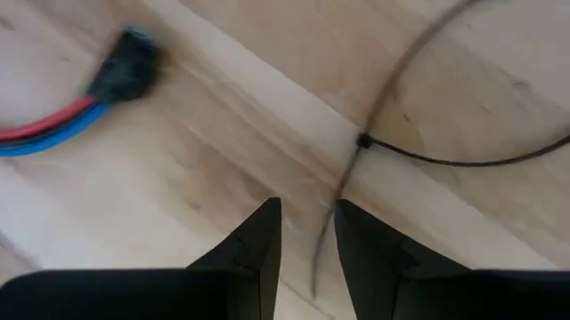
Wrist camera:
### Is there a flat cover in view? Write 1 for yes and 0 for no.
0

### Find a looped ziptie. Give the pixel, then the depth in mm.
(392,141), 109 millimetres

